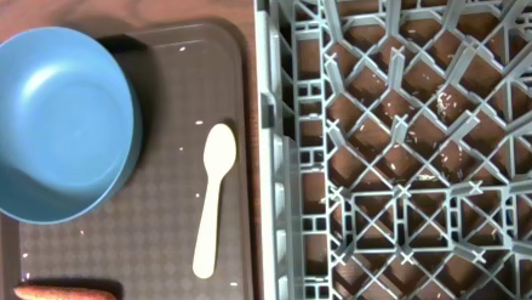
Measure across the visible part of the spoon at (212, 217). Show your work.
True size ~ 16.1 cm
Edge pixels: (207, 277), (222, 124)
Apparent size = sqrt((222 - 207)**2 + (277 - 124)**2) = 154 px
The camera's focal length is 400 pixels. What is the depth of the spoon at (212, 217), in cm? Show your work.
Distance from the camera = focal length * true size / apparent size = 400 * 16.1 / 154 = 41.8 cm
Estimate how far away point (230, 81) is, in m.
0.416
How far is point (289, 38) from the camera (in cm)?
39.2
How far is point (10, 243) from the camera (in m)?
0.456
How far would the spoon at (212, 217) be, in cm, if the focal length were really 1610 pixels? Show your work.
Distance from the camera = focal length * true size / apparent size = 1610 * 16.1 / 154 = 168.3 cm
